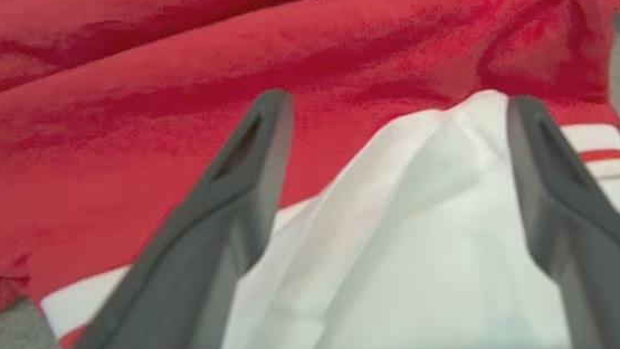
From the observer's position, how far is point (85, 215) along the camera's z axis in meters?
0.168

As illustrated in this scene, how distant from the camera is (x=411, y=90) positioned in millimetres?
154

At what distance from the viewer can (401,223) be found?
0.473ft

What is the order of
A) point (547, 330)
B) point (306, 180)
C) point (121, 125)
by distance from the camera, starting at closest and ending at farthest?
point (547, 330), point (306, 180), point (121, 125)

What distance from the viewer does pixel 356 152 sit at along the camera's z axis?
15.3cm

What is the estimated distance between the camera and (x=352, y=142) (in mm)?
155

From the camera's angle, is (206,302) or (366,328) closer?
(206,302)

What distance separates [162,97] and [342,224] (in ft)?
0.222

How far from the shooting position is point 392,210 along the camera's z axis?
14.2cm

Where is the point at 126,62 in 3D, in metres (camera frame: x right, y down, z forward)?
(-0.054, -0.034, 0.169)

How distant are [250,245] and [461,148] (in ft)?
0.250

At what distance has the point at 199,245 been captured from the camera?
0.258 ft

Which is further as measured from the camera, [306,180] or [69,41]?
[69,41]

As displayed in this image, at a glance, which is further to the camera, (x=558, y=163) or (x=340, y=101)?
(x=340, y=101)

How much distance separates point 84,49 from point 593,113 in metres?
0.154

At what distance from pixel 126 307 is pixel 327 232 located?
0.073 meters

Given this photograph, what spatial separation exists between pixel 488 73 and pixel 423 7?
0.085ft

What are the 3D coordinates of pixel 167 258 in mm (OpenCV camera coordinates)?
(-18, 10, 77)

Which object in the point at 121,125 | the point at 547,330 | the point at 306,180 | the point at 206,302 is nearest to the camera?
the point at 206,302

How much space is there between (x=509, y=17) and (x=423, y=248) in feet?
0.215

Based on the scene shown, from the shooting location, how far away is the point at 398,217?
143 mm

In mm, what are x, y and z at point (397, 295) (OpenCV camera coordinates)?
(21, 29, 138)

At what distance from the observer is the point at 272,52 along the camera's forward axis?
157 millimetres
